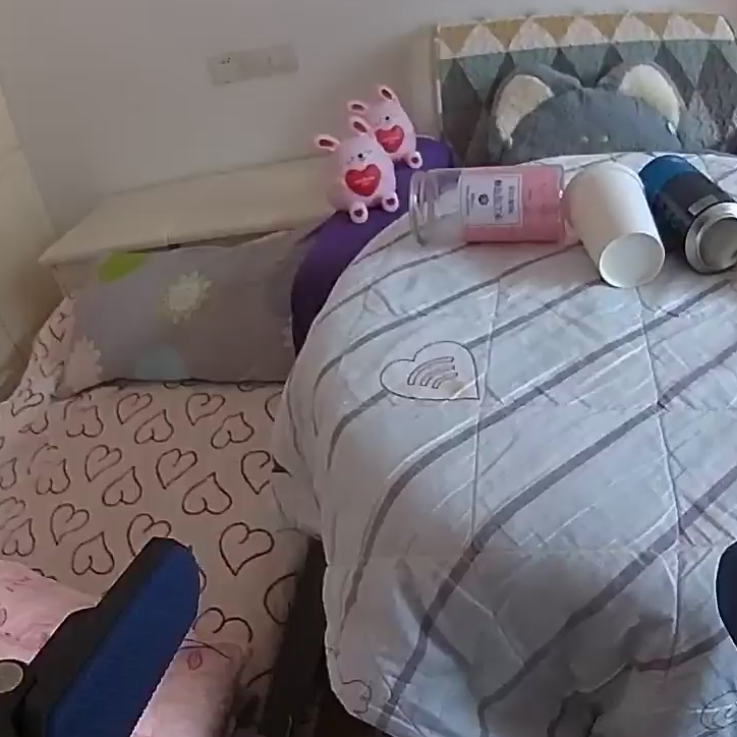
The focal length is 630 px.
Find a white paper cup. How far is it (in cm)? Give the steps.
Location: (616, 223)
Endpoints: (576, 238), (651, 213)
Size in pixels = sqrt((651 - 576)^2 + (238 - 213)^2) = 79 px
Real size: about 6.2 cm
Distance from the camera = focal length * real size / size in pixels = 630 * 6.2 / 79 = 49.4 cm
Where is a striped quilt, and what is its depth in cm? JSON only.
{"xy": [621, 427], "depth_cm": 35.9}
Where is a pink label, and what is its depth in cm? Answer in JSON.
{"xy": [484, 208], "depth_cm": 52.4}
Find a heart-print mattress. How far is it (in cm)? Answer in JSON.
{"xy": [110, 477], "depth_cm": 101.2}
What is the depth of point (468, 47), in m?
1.234
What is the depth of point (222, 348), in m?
1.162
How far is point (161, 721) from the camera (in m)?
0.505
